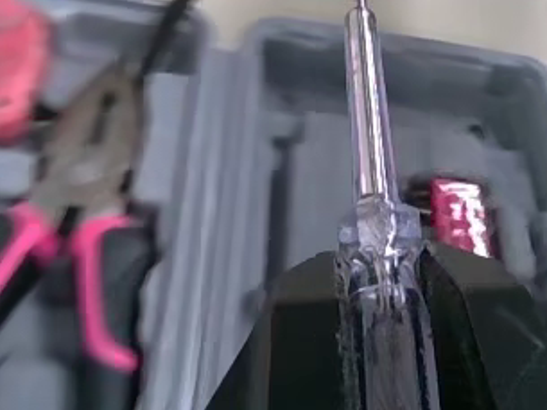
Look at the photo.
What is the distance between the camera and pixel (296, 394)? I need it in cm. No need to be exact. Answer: 6
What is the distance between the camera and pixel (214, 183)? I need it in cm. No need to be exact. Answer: 21
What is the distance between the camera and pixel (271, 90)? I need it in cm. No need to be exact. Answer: 24
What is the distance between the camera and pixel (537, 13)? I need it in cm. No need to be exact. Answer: 31
